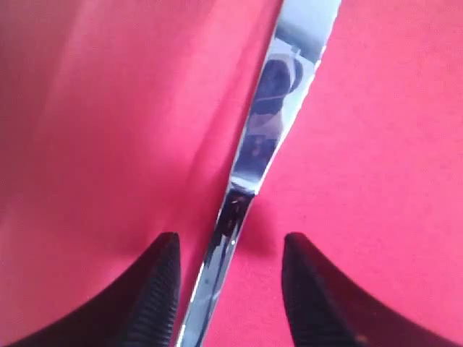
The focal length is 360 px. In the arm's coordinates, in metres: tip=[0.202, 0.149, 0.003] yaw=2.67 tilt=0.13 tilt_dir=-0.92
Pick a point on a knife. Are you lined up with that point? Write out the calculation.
Knife: pixel (278, 123)
Going straight down, the gripper lands at: (237, 240)
Gap right in the picture ≈ 0.013 m
Gap up in the picture ≈ 0.043 m
Picture right, in the arm's axes = (cos(yaw), sin(yaw)) = (cos(2.67), sin(2.67)) = (-0.891, 0.454)
Picture up, in the arm's axes = (-sin(yaw), cos(yaw)) = (-0.454, -0.891)
Move = gap right · picture right + gap up · picture up = 0.013 · (-0.891, 0.454) + 0.043 · (-0.454, -0.891) = (-0.031, -0.032) m
New position = tip + move = (0.202, 0.149) + (-0.031, -0.032) = (0.171, 0.117) m
Length of the move = √((-0.031)² + (-0.032)²) = 0.045 m
Lined up (within 0.02 m)? 0.045 ≥ 0.02, so no
